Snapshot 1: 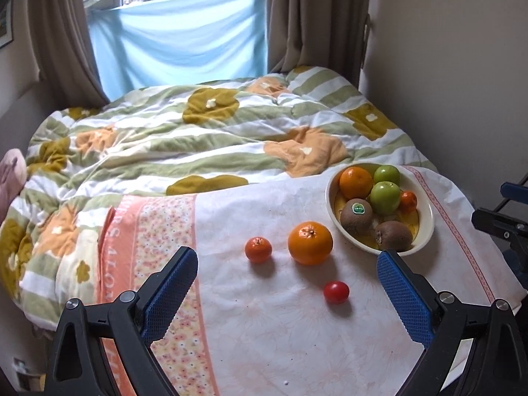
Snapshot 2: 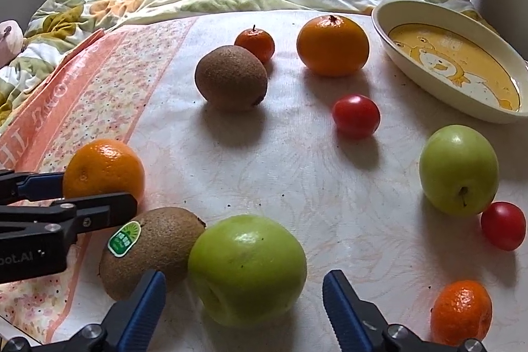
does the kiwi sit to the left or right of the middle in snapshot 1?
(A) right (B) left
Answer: (A) right
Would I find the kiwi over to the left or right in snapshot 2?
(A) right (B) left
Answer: (B) left
